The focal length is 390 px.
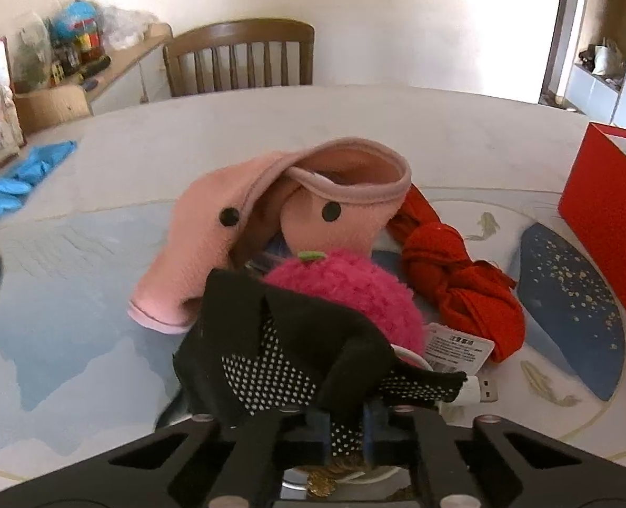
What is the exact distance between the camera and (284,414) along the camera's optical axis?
0.301 feet

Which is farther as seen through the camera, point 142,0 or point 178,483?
point 142,0

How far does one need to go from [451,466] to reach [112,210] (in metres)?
0.425

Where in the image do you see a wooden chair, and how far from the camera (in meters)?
[242,32], 1.039 meters

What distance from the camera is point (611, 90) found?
6.467ft

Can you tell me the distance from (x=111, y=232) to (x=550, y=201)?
0.472 m

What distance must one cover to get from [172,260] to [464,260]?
0.190 m

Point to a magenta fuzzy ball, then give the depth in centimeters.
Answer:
(355, 287), 18.3 centimeters

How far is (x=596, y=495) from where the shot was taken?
0.149 feet

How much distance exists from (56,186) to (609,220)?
644 mm

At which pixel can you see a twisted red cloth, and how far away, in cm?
(460,277), 24.3 cm

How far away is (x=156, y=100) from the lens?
102.1 cm

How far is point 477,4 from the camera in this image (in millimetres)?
1029

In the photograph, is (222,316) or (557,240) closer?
(222,316)

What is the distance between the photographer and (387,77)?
48.59 inches

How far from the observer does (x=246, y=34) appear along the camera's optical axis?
41.09 inches

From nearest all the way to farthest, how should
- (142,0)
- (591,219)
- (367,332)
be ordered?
1. (367,332)
2. (591,219)
3. (142,0)

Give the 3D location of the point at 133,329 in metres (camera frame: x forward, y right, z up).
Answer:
(0.278, -0.140, -0.056)

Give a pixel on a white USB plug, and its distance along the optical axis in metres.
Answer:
(481, 393), 0.226 metres

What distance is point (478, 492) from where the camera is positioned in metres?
0.055

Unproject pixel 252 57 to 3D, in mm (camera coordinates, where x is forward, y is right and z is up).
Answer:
(1127, -198, 624)
